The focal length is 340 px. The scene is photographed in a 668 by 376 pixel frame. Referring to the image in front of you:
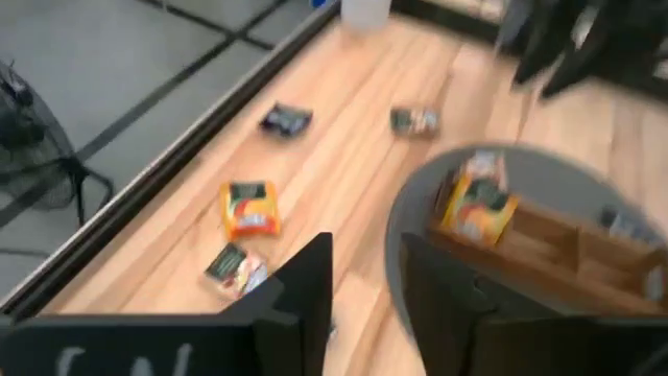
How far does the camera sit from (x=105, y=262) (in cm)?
36.5

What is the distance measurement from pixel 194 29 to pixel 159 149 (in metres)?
0.963

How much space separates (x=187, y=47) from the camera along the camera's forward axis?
1946 mm

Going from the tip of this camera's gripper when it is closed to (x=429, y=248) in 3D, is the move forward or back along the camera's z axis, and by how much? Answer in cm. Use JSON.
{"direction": "back", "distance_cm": 2.0}

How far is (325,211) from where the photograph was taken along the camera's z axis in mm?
422

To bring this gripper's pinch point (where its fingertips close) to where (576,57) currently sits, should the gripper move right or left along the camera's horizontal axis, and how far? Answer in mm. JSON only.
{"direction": "right", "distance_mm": 189}

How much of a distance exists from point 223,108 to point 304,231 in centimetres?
22.8

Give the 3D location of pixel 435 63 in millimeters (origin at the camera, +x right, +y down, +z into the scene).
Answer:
(179, -231, 608)

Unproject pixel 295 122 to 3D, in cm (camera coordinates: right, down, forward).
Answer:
(-5.9, -9.9, 48.8)

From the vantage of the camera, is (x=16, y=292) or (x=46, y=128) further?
(x=46, y=128)

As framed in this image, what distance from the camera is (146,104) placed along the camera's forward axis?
1668 millimetres

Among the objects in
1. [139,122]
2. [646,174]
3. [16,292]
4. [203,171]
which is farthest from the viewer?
[139,122]

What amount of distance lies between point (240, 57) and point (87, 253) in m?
1.791

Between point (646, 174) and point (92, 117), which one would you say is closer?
point (646, 174)

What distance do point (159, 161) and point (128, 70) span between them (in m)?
1.754

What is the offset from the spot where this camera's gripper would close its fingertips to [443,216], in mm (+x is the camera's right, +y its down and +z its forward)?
(110, 10, 273)

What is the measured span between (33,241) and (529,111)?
1.539m

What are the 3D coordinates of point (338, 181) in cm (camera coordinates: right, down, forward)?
(0.2, -1.3, 44.9)

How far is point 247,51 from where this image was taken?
195.8cm

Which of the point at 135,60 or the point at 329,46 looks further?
the point at 135,60

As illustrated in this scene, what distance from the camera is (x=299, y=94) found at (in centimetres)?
53.7

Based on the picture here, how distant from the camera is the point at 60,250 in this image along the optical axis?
1.163 feet

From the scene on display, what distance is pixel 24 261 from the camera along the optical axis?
3.710ft

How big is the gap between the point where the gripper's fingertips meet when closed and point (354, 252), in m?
0.289

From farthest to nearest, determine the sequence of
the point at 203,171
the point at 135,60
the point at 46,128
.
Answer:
the point at 135,60 → the point at 46,128 → the point at 203,171

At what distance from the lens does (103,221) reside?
1.235 ft

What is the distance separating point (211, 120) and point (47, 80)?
186.7 centimetres
